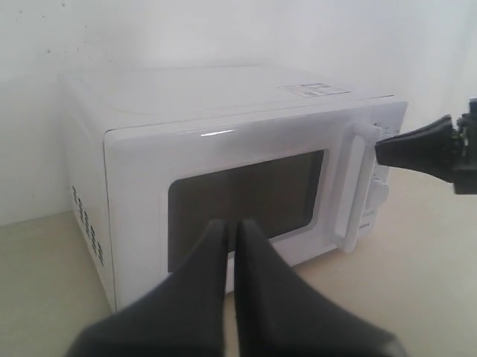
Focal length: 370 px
Q1. How far does the TCP still need to travel forward to reach the level of the vertical bar handle at <349, 187>?
A1. roughly 0.366 m

Q2. distance left right from fingers to the vertical bar handle at <349, 187>?
A2. right 0.155 m

